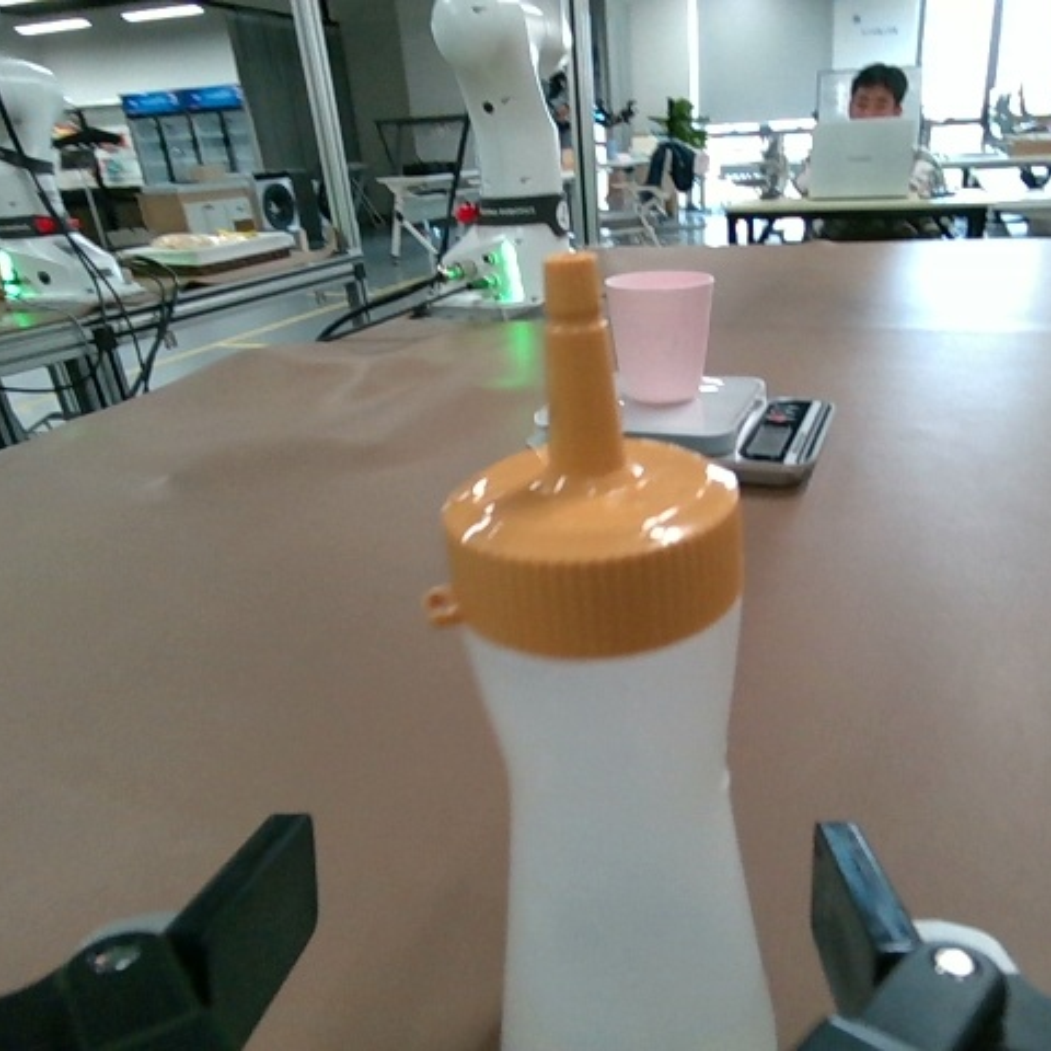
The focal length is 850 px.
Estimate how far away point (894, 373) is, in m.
0.80
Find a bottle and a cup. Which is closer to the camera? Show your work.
Bottle: at (594, 546), depth ≈ 13.1 cm
Cup: at (657, 307), depth ≈ 56.6 cm
Compare the depths: 13.1 < 56.6
Closer to the camera: bottle
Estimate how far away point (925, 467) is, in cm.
57.7
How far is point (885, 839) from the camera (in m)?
0.28
